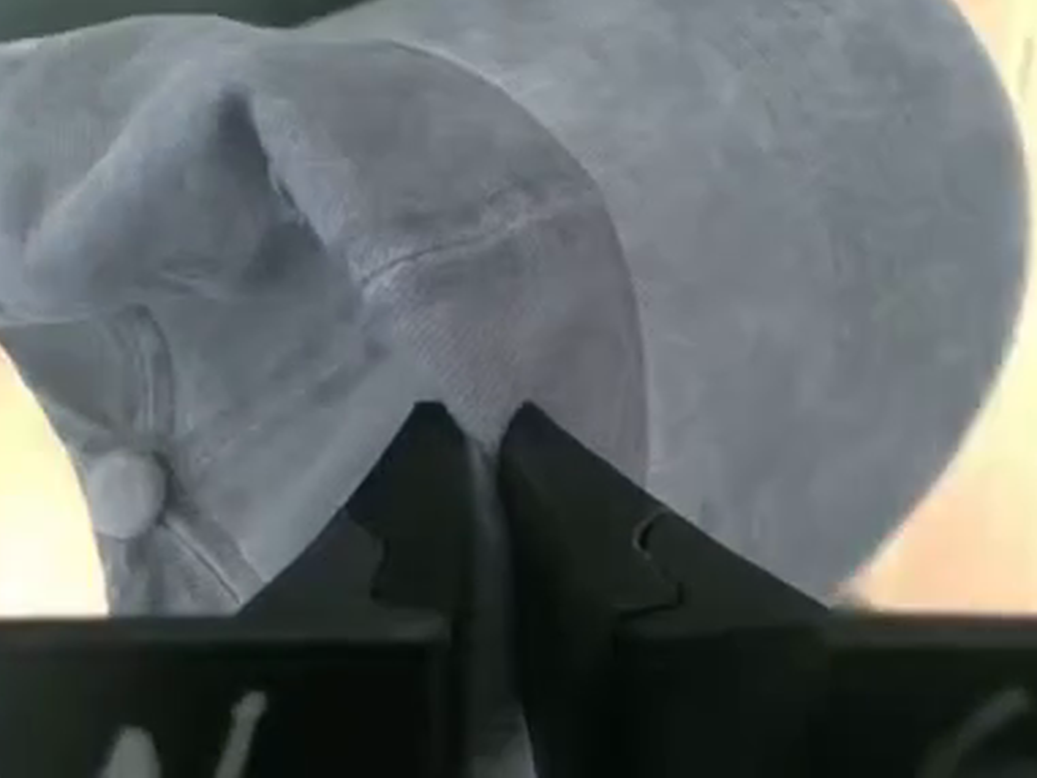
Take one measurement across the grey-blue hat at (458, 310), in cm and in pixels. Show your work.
True span ≈ 16.9 cm
Endpoints: (39, 394), (1024, 197)
Span in the image = sqrt((1024 - 39)^2 + (394 - 197)^2) = 1005 px
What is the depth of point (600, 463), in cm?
8.7
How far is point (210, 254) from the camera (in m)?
0.122
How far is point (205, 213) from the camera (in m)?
0.117
